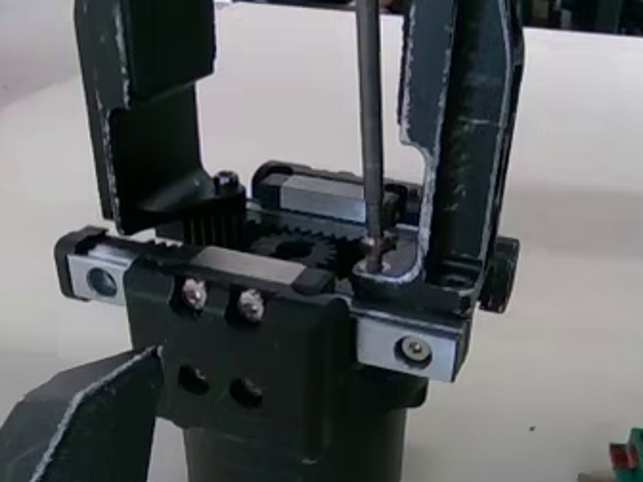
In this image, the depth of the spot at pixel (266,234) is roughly 15.2cm.
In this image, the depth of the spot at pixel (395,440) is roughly 14.9cm.
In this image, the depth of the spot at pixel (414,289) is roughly 11.9cm.
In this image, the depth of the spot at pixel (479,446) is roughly 18.3cm.
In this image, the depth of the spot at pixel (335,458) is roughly 13.7cm.
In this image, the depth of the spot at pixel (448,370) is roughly 11.8cm.
